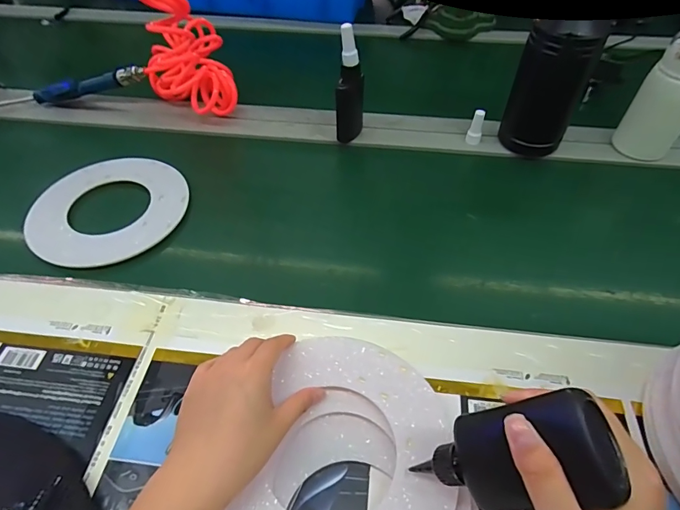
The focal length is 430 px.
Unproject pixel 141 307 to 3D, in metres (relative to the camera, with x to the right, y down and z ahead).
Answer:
(-0.208, 0.055, 0.446)

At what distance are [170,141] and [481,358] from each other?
0.553 m

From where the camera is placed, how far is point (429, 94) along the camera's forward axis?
109.1cm

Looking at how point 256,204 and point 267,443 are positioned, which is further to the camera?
point 256,204

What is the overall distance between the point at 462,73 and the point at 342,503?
99.4 cm

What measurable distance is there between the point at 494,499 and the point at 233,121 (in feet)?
1.997

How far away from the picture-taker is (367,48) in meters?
1.015

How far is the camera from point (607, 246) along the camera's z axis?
75.9 centimetres

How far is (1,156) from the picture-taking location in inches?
25.66

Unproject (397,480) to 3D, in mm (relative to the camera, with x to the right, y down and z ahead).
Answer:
(43, 170, 322)

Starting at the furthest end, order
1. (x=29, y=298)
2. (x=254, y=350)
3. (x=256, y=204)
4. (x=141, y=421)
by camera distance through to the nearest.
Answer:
(x=256, y=204) → (x=29, y=298) → (x=141, y=421) → (x=254, y=350)

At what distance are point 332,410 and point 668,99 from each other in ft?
1.926

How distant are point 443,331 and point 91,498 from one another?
33.8cm

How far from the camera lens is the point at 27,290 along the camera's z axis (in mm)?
457

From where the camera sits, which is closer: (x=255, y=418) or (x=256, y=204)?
(x=255, y=418)

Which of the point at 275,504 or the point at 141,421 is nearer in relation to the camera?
the point at 275,504

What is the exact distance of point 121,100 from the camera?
69.7 cm

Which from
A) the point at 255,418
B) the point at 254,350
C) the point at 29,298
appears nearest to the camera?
the point at 255,418

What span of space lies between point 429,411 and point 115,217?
44.1 cm

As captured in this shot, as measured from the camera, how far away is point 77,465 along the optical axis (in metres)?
0.350

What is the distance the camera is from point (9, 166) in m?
0.656

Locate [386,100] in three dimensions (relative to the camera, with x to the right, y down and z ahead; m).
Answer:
(0.122, -0.403, 1.112)

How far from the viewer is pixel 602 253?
0.765m
